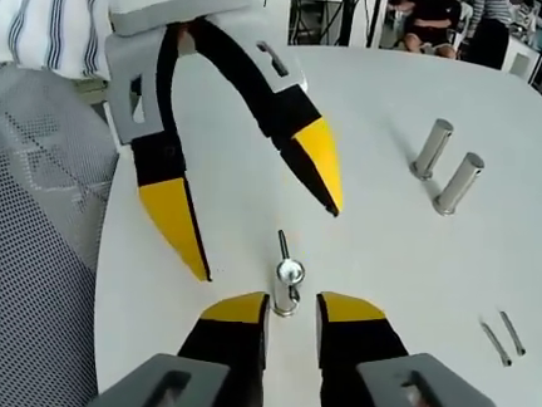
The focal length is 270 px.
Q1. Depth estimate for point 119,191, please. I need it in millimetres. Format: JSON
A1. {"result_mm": 227}

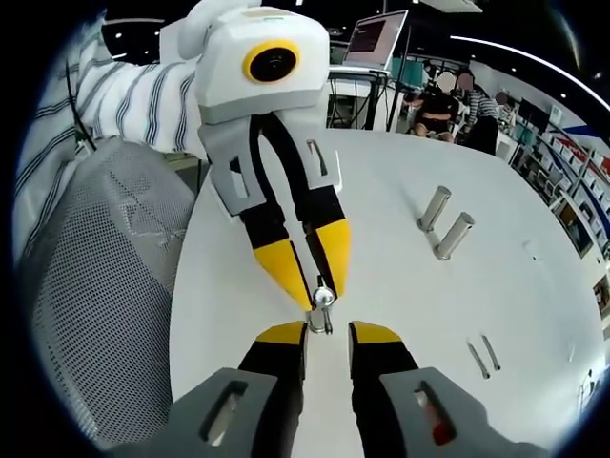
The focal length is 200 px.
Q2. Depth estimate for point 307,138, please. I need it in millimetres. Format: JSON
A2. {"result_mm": 117}

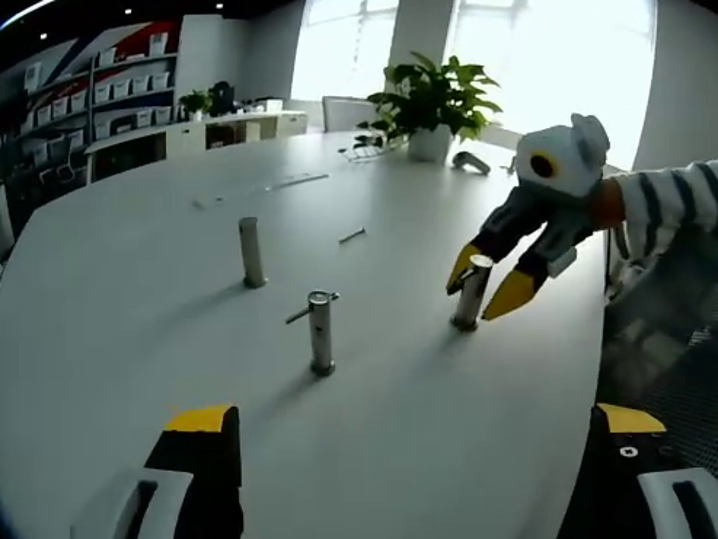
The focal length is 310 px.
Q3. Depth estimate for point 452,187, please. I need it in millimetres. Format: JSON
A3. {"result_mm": 667}

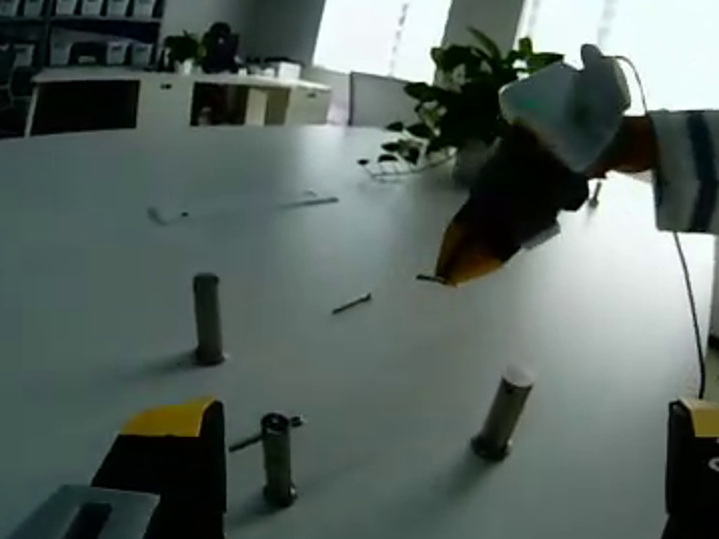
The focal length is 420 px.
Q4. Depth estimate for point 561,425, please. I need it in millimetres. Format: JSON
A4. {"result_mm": 280}

